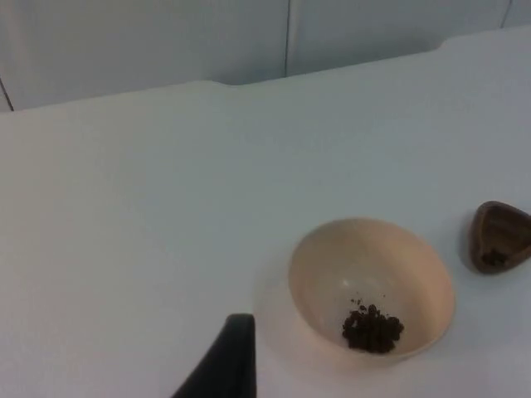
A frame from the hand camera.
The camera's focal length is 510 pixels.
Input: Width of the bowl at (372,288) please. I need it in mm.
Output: 132 mm
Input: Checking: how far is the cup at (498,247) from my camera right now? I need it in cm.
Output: 54.7 cm
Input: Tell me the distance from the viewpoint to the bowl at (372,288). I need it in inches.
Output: 20.1 in
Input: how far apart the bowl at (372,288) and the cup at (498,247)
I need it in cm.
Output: 15.1 cm
